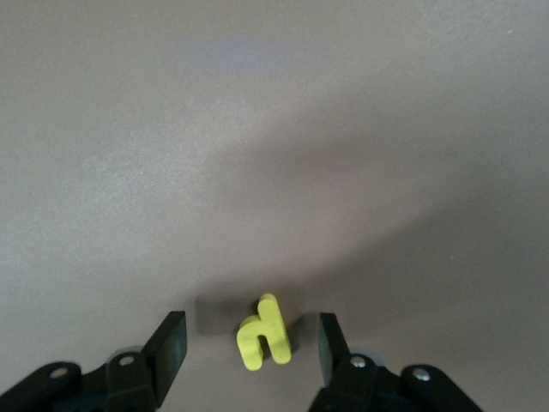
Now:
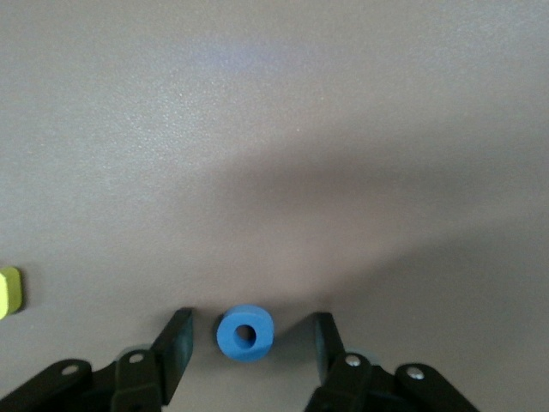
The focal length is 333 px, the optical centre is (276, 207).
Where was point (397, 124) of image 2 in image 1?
[314, 307]
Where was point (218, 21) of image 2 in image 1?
[152, 240]
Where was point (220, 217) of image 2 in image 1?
[178, 391]
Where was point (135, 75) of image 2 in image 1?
[93, 287]
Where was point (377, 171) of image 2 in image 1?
[303, 345]
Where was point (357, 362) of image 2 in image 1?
on the gripper
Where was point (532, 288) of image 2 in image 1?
out of view
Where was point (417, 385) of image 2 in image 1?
on the gripper
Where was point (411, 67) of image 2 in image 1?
[318, 262]
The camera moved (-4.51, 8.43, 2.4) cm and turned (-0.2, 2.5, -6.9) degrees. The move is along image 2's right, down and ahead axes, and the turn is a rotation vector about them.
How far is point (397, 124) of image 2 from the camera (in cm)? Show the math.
In image 1: (314, 307)
Lens distortion: small
Without the rotation = (314, 307) rotated by (0.2, -2.5, 6.9) degrees = (287, 308)
Parallax in y = 308 - 124 = 184 px
Pixels from centre = 308 - 207 = 101 px
Depth = (focal length * move down - pixels from centre * move ahead) / parallax = (333 * 8.43 - 101 * 2.4) / 184 = (2807.19 - 242.4) / 184 = 2564.79 / 184 = 13.9 cm
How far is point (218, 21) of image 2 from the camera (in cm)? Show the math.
In image 1: (152, 240)
Lens distortion: small
Without the rotation = (152, 240) rotated by (0.2, -2.5, 6.9) degrees = (132, 223)
Parallax in y = 223 - 21 = 202 px
Pixels from centre = 223 - 207 = 16 px
Depth = (focal length * move down - pixels from centre * move ahead) / parallax = (333 * 8.43 - 16 * 2.4) / 202 = (2807.19 - 38.4) / 202 = 2768.79 / 202 = 13.7 cm
